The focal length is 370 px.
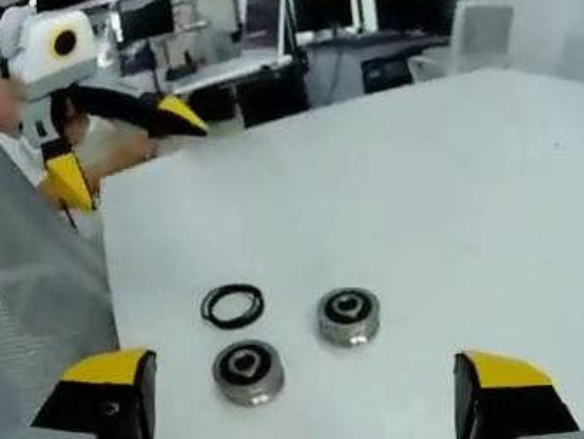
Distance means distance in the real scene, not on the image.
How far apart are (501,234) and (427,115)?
0.395m

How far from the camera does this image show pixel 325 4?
2.313 metres

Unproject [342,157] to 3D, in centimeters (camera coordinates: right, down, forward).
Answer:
(7.0, -8.6, 50.6)

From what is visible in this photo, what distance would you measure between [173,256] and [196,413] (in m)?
0.182

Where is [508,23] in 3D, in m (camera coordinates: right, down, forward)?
(1.086, -0.950, 1.417)

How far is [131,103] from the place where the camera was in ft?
0.912

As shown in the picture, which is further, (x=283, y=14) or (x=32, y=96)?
(x=283, y=14)

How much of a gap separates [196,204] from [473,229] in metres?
0.317

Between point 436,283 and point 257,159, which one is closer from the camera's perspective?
point 436,283

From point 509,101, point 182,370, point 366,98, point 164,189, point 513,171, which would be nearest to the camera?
point 182,370

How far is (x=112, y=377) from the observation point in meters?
0.119

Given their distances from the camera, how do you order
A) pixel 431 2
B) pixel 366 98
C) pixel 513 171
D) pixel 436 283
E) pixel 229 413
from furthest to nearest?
1. pixel 431 2
2. pixel 366 98
3. pixel 513 171
4. pixel 436 283
5. pixel 229 413

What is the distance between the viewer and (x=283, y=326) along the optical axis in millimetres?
257

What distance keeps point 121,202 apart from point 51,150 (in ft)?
0.885

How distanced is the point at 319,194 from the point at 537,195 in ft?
0.821

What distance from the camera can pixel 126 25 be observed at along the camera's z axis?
2.798 metres

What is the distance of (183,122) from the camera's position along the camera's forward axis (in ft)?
0.923

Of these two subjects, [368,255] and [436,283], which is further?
[368,255]

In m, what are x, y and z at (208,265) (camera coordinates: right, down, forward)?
(-0.077, 0.044, 0.334)

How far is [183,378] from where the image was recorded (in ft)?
0.736

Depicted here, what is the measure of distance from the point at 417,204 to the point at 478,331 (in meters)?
0.179

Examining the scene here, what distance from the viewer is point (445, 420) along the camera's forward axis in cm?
17.0

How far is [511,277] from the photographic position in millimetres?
251
